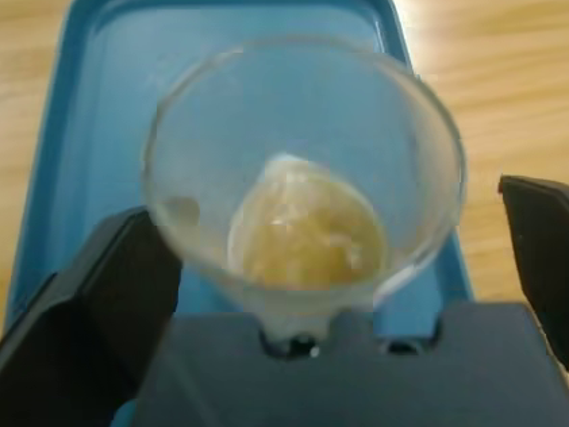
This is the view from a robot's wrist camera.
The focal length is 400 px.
Operator: When you look at this picture and think about how far things are from the camera, which would you say is nearer, the point at (448, 247) or the point at (19, 37)? Use a full sentence.
Robot: Looking at the point at (448, 247) and the point at (19, 37), what sits nearer the lens is the point at (448, 247).
Operator: When you look at this picture and think about how far things are from the camera, which would you say is nearer, the point at (158, 74) or the point at (3, 247)? Use a full sentence.
Robot: Looking at the point at (158, 74) and the point at (3, 247), what sits nearer the lens is the point at (3, 247).
Operator: When you look at this picture and think about how far things are from the camera, which would you say is nearer, the point at (180, 26) or the point at (68, 206)? Use a full sentence.
Robot: Looking at the point at (180, 26) and the point at (68, 206), what sits nearer the lens is the point at (68, 206).
Operator: Looking at this photo, what's the depth of the point at (15, 74)? (Unit: metres) Use a full sentence.
Robot: From the viewpoint of this photo, the point at (15, 74) is 0.221 m away.
Operator: What is the distance between the point at (19, 37) and the point at (180, 26), measured point to point? (Unit: metres) Use a full sentence.
Robot: The 3D distance between the point at (19, 37) and the point at (180, 26) comes to 0.083 m.
